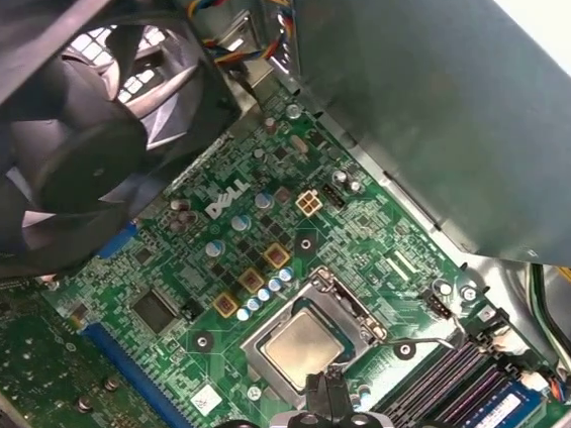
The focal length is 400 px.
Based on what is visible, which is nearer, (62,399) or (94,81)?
(94,81)

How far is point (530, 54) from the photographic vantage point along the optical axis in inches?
2.82

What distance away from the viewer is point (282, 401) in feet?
0.674

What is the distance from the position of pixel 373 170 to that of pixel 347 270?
0.057 metres

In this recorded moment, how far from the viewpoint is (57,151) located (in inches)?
4.02

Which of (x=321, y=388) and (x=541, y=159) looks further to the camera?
(x=321, y=388)

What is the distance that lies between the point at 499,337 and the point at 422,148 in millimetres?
106

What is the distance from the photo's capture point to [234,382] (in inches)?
8.26

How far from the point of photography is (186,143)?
158 millimetres

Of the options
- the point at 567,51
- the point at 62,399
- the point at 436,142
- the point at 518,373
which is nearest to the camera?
the point at 567,51

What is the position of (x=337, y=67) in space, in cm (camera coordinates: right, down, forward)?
(2.1, -5.8, 15.9)

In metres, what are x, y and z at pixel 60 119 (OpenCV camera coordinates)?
(-0.056, -0.024, 0.102)

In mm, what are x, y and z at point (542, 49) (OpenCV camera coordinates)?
(45, -29, 69)

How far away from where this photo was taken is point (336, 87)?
0.179m

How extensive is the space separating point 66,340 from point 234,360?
0.082m

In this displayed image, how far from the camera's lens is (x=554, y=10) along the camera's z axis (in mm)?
68

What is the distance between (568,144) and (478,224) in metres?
0.085

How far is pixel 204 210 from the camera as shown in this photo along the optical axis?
0.216 meters

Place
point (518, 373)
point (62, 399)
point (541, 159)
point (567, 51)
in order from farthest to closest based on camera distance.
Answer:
point (518, 373) → point (62, 399) → point (541, 159) → point (567, 51)

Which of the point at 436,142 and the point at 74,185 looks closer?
the point at 74,185

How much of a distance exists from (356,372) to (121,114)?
0.167 metres

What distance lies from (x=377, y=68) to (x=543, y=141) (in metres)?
0.059

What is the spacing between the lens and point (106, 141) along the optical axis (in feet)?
0.364
